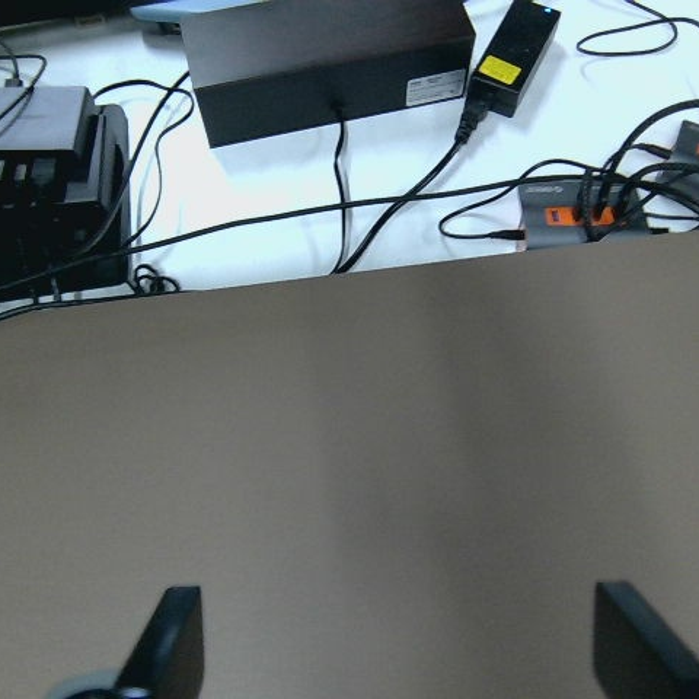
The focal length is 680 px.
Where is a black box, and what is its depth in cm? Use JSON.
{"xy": [278, 66], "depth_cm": 48.2}
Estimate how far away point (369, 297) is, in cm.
41.4
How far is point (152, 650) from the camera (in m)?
0.117
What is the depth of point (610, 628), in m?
0.133
